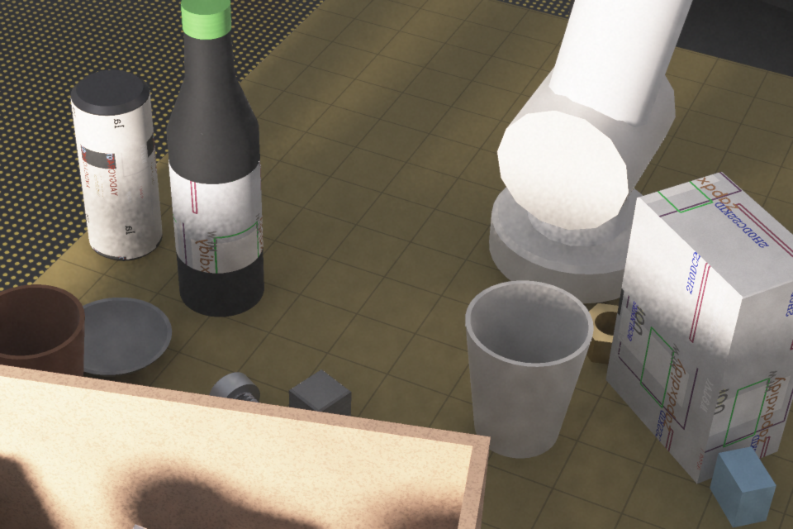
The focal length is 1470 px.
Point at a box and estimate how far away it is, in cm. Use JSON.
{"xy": [706, 323], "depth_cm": 86.1}
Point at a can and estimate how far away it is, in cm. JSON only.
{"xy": [117, 164], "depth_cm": 100.9}
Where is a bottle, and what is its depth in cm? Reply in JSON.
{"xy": [215, 171], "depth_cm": 94.6}
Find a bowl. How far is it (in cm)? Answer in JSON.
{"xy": [123, 335], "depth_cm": 100.2}
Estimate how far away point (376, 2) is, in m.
1.365
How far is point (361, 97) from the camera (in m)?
1.243
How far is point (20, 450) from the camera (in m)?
0.768
